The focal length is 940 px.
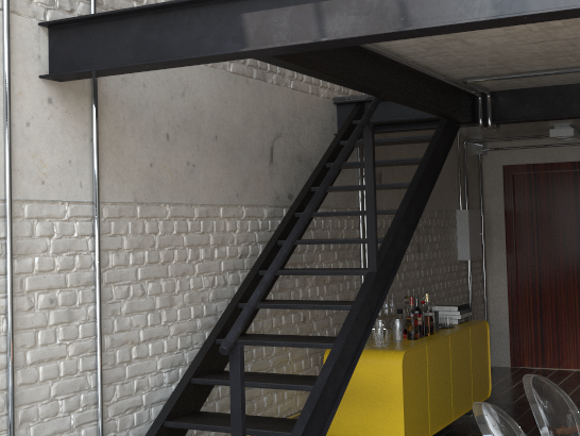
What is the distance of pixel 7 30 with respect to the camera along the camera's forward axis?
12.5ft

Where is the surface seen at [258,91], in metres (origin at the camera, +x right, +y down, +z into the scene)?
(-0.20, -0.79, 5.84)

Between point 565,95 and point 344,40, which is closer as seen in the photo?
point 344,40

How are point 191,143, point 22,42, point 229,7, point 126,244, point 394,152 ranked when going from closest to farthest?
point 229,7 → point 22,42 → point 126,244 → point 191,143 → point 394,152

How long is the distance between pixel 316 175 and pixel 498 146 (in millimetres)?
5010

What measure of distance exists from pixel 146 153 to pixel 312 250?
2064 mm

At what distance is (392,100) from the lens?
17.0 ft

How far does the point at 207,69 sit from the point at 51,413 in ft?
7.11

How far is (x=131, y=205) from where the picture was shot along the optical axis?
4605 mm

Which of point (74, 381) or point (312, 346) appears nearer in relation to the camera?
point (74, 381)

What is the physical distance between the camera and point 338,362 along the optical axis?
4.53 metres

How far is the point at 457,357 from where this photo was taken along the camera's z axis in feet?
23.7

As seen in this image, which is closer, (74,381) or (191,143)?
(74,381)

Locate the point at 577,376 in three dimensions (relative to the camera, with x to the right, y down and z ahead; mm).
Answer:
(2910, 1606, 9770)

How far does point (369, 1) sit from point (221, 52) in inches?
23.8

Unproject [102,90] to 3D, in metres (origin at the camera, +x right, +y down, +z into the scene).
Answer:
(-0.89, -0.60, 4.40)

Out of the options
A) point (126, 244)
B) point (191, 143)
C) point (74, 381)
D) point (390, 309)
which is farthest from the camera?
point (390, 309)

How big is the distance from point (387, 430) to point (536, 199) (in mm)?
5017

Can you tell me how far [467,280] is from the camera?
995 centimetres

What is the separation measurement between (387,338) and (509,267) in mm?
4424

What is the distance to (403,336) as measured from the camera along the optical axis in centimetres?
683

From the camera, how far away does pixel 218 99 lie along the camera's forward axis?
5.38 meters

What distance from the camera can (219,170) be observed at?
5373 millimetres
